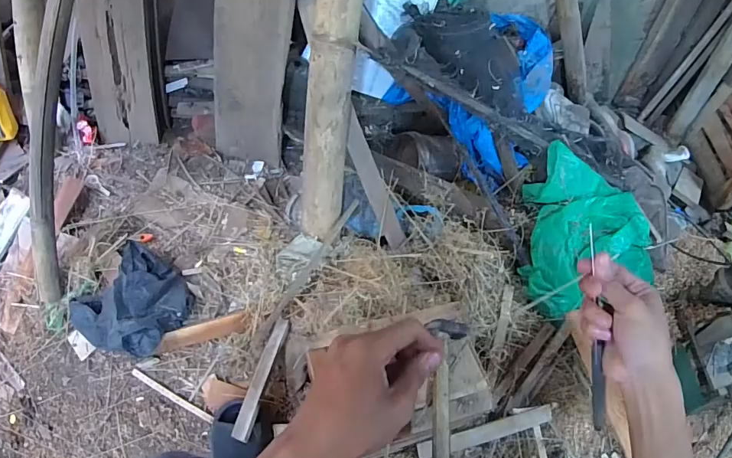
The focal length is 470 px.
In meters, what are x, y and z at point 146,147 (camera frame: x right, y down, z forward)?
(-0.573, -0.188, 1.107)

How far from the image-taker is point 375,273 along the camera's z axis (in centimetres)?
82.5

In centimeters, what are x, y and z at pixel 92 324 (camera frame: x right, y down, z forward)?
(-54.0, 19.4, 79.5)

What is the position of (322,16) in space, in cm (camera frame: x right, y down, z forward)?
(-8.4, -35.3, 74.0)

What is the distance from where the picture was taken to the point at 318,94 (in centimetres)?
81.0

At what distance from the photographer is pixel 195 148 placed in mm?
1127

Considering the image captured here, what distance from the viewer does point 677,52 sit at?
1279 millimetres

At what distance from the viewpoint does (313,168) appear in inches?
34.82

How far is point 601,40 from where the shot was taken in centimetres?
127.5

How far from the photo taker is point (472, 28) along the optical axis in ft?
3.199

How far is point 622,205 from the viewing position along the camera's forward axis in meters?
0.917

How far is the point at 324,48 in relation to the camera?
76.7 centimetres

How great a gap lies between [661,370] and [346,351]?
246mm

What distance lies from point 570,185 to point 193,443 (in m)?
0.908

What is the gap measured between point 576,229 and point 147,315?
0.859m
